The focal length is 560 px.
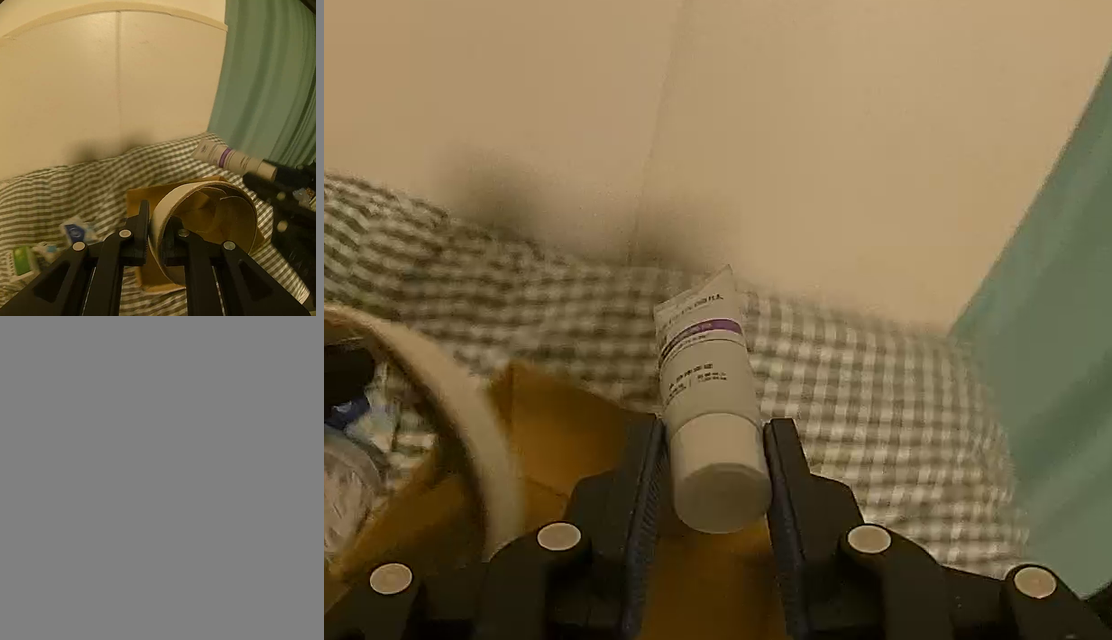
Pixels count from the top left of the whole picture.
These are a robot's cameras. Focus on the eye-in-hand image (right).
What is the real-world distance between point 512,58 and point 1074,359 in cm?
74.9

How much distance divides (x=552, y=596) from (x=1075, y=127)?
475 mm

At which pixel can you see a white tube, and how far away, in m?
(708, 395), 0.129 m

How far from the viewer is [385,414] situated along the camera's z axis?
36.1 cm

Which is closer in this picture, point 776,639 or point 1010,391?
point 776,639

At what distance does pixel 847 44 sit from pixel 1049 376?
1.822 feet

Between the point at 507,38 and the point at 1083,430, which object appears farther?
the point at 1083,430

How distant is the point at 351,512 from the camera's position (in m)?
0.293

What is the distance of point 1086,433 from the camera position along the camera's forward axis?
0.697m

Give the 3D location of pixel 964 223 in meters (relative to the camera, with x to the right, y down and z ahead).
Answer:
(0.213, -0.081, 0.443)

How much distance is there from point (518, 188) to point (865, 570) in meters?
0.466

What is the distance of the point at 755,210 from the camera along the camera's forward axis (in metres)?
0.460

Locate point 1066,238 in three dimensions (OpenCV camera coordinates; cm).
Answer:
(34.4, -7.5, 46.7)

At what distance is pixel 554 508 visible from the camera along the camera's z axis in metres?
0.345

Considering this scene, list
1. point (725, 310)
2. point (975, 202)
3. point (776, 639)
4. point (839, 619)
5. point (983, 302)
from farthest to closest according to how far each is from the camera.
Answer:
point (983, 302)
point (975, 202)
point (776, 639)
point (725, 310)
point (839, 619)

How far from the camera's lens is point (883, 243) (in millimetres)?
468

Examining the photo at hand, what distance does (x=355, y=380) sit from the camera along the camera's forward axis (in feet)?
0.436

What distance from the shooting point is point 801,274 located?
500mm
